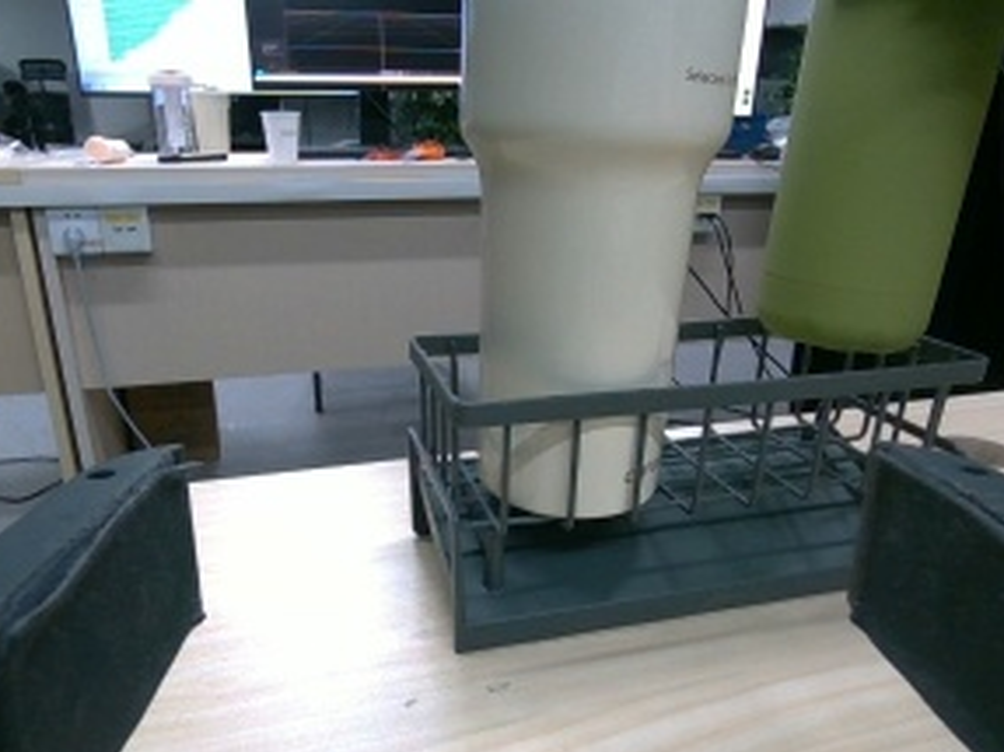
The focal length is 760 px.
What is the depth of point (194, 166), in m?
1.395
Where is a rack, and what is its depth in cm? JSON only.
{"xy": [736, 540], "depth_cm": 34.0}
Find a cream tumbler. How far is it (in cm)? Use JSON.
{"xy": [603, 78], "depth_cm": 23.2}
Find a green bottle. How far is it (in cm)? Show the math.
Position in the image: (900, 61)
Edges: (792, 142), (965, 186)
Apparent size = √((965 − 792)² + (186 − 142)²) = 179 px
Real size ≈ 6.7 cm
Depth = focal length × real size ÷ apparent size = 760 × 6.7 ÷ 179 = 28.4 cm
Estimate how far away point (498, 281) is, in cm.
28.0
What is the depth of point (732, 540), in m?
0.339
